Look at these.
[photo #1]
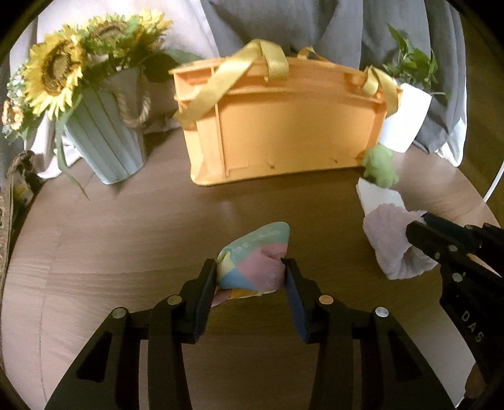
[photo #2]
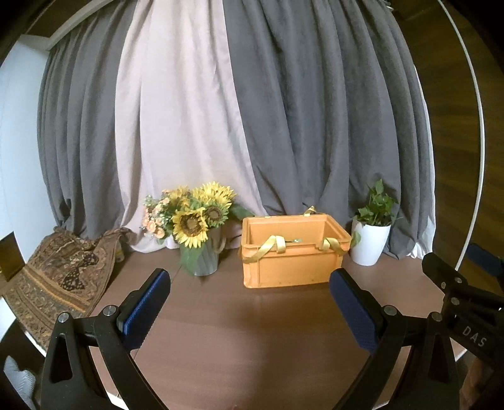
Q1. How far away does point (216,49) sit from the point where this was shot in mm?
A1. 476 millimeters

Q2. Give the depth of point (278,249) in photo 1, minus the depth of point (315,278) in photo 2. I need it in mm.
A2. -392 millimeters

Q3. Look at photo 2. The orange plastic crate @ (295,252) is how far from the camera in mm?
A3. 461 millimeters

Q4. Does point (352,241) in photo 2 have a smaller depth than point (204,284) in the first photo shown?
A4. no

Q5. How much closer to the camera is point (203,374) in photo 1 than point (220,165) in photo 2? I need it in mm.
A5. 493 millimeters

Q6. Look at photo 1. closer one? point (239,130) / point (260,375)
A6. point (260,375)

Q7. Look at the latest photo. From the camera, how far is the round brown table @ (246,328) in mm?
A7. 379 millimeters

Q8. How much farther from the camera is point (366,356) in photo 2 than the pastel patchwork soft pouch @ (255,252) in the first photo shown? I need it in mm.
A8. 153 millimeters

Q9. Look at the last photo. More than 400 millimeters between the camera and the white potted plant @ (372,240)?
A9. yes

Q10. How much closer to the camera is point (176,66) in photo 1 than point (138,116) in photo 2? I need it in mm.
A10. 301 millimeters

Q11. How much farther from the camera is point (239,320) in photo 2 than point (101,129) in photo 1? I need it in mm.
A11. 225 millimeters

